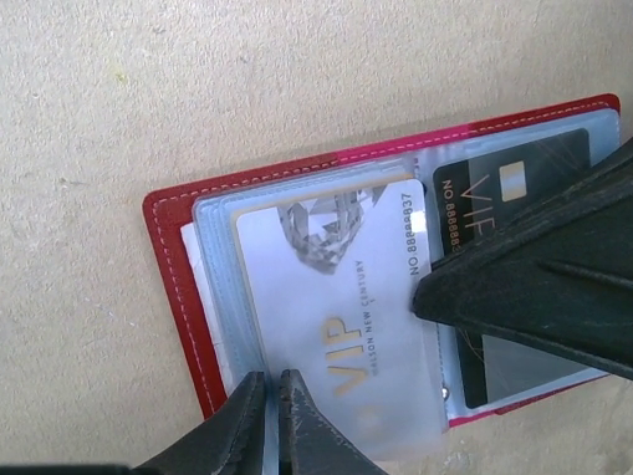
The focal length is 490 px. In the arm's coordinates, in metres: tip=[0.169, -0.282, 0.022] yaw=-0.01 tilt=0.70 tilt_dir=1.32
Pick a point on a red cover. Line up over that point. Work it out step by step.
Red cover: pixel (167, 205)
Going straight down, the gripper lands at: (267, 369)
Error right in the picture ≈ -0.030 m
Error up in the picture ≈ 0.053 m
Picture right, in the arm's axes = (cos(yaw), sin(yaw)) = (cos(-0.01), sin(-0.01)) = (1.000, -0.010)
Picture up, in the arm's axes = (-sin(yaw), cos(yaw)) = (0.010, 1.000)
Move = error right * picture right + error up * picture up = -0.030 * (1.000, -0.010) + 0.053 * (0.010, 1.000) = (-0.029, 0.053) m
Goal = tip + move = (0.169, -0.282) + (-0.029, 0.053) = (0.140, -0.229) m
Distance to move = sqrt((-0.029)^2 + 0.053^2) = 0.060 m
Lined up to begin with (within 0.02 m)? 0.060 >= 0.02, so no
